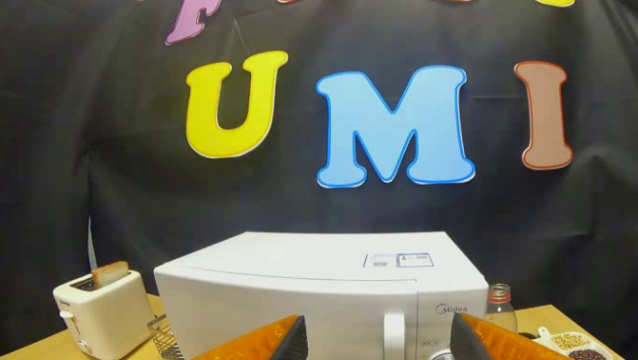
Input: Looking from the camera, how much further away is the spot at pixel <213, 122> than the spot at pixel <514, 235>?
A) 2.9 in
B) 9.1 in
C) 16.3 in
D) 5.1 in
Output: B)
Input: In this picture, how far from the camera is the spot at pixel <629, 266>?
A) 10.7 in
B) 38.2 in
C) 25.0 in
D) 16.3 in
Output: D)
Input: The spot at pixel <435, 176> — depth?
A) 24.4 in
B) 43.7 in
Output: A)
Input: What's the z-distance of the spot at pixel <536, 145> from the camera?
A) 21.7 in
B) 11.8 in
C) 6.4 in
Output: A)
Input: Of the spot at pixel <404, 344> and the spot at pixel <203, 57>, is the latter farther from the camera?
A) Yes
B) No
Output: A)
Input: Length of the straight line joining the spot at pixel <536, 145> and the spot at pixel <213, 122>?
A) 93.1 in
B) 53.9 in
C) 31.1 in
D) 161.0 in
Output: C)
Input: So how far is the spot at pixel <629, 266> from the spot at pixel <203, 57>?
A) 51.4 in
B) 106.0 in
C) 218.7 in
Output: A)
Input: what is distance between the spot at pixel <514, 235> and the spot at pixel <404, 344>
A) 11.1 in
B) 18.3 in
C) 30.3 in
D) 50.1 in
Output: B)
